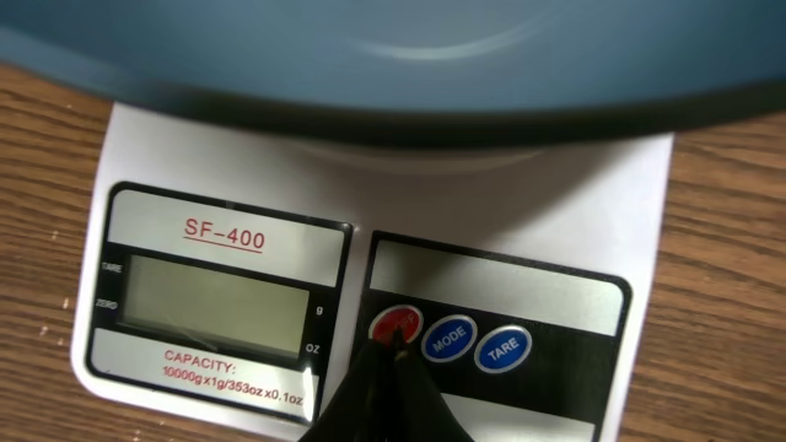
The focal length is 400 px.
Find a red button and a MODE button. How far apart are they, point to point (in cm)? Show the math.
Red button: at (396, 322), depth ≈ 10.5 cm
MODE button: at (448, 337), depth ≈ 10.5 cm
Difference across the image ≈ 1.4 cm
Depth difference = 10.5 − 10.5 = 0.0 cm
Straight-line distance = √(difference across the image² + depth difference²) = √(1.4² + 0.0²) = 1.4 cm
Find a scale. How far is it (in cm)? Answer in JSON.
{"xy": [160, 155], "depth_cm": 10.9}
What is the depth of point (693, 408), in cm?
11.8
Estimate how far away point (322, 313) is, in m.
0.106
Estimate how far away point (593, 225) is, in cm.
10.2
